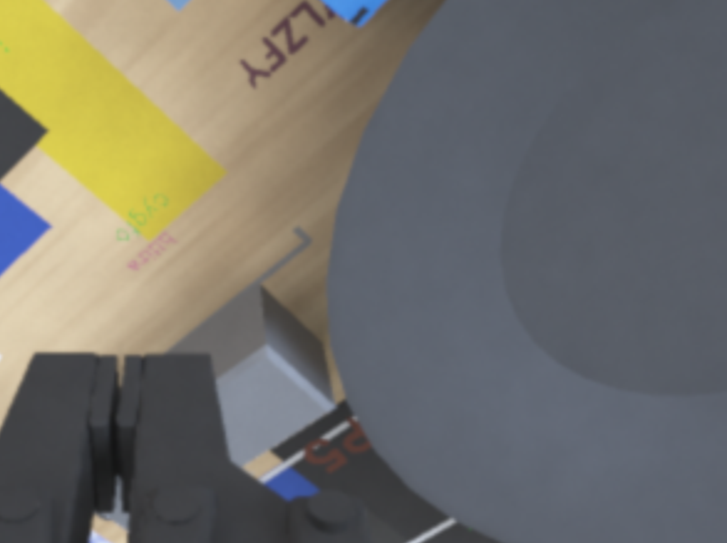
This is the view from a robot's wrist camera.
Tell me the distance from the viewpoint to the surface at column 390, row 102. (in centimetres) Digits only.
15.6
Give me the direct distance from the surface at column 482, row 261 to the surface at column 390, row 102. (in centimetres) Digits only.
5.3
Quick one: depth of the surface at column 482, row 261? (in centimetres) Digits only.
19.8
distance camera the surface at column 135, row 26
(in centimetres) Digits only.
16.4
From this vantage point, how far off is the surface at column 552, row 92? (in centimetres) Digits only.
18.0
How far is the surface at column 135, row 26 located from the surface at column 552, row 92? (in centimetres) Digits only.
7.8
